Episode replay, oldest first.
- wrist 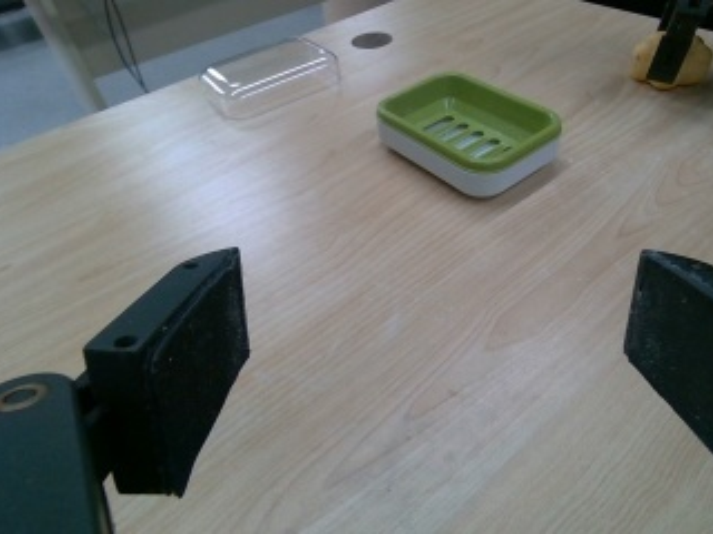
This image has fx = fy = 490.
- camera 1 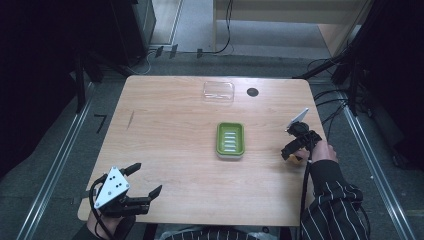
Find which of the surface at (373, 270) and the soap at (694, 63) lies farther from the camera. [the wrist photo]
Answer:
soap at (694, 63)
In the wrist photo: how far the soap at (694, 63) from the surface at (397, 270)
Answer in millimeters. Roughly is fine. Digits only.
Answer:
334
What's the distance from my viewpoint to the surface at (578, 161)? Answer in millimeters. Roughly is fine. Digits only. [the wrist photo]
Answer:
363
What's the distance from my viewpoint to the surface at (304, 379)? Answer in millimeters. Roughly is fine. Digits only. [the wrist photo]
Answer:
264
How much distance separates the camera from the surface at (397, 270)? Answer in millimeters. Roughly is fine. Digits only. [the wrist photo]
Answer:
311
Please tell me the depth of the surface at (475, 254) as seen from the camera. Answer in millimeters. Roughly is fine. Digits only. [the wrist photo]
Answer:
310
